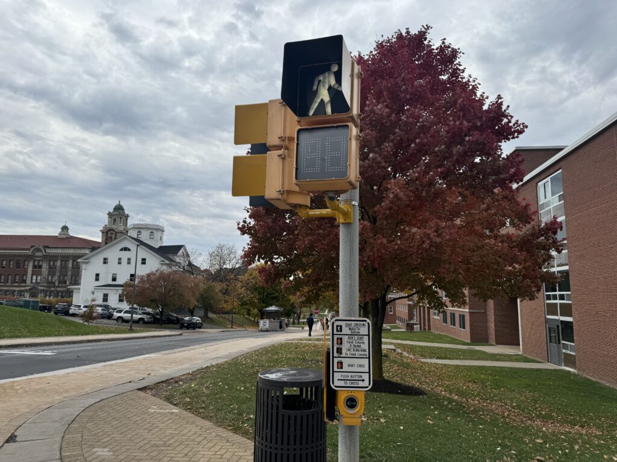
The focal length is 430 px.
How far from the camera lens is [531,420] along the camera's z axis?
926 centimetres

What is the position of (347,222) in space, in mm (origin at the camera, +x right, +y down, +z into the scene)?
(294, -62, 3291)

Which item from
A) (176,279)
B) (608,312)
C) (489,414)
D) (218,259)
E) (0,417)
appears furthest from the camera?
(218,259)

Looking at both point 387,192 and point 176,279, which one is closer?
point 387,192

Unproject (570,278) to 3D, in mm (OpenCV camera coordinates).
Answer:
(11576, 2091, 19219)

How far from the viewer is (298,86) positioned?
9.48ft

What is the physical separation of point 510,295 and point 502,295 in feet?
0.81

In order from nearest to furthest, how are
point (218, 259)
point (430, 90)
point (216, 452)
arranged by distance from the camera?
point (216, 452), point (430, 90), point (218, 259)

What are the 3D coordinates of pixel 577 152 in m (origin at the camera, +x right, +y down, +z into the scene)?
(11.27, -3.29, 18.20)

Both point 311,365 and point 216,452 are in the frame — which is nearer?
point 216,452

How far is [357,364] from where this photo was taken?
3.10 m

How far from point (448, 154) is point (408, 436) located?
6.28 meters

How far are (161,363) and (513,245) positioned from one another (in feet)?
37.4

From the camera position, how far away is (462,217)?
1045 cm

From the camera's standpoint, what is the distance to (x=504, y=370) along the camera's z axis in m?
18.5

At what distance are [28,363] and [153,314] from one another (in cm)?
3434

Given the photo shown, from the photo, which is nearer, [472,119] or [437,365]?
[472,119]

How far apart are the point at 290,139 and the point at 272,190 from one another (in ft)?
1.24

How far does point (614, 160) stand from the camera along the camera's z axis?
1537 centimetres

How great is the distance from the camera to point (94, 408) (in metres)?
7.45

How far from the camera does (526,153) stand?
2820 cm

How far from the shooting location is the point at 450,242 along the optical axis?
8.49m

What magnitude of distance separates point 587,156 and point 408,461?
16.8 meters
